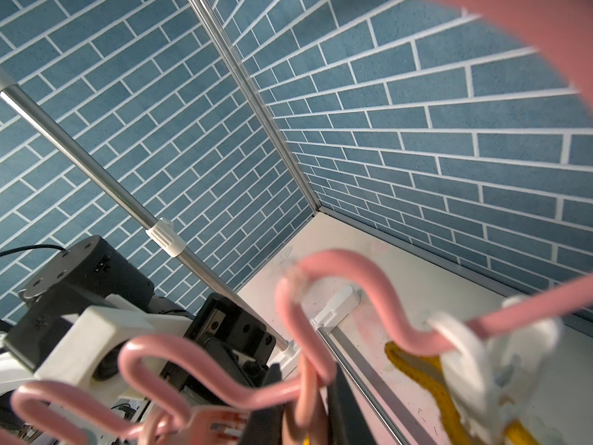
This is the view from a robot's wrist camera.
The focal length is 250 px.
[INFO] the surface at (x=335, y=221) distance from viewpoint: 0.834 m
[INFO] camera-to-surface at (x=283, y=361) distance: 0.531 m
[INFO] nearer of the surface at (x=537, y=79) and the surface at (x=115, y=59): The surface at (x=537, y=79)
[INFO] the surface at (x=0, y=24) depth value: 0.514 m
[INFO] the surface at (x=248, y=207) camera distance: 0.866 m
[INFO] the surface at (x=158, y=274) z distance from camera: 0.777 m
